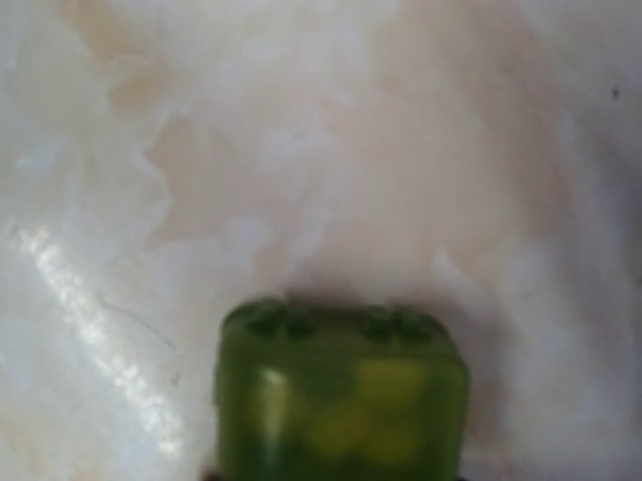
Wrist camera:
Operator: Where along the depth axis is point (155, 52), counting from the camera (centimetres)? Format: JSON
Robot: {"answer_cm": 8.8}
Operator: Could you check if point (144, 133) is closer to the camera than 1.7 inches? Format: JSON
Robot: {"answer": false}
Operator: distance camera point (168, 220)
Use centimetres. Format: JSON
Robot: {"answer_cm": 9.0}
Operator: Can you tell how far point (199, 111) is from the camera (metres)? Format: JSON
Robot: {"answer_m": 0.089}
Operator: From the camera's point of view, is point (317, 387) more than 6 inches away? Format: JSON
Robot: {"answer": false}
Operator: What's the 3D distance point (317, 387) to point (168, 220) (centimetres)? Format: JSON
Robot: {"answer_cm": 4.2}
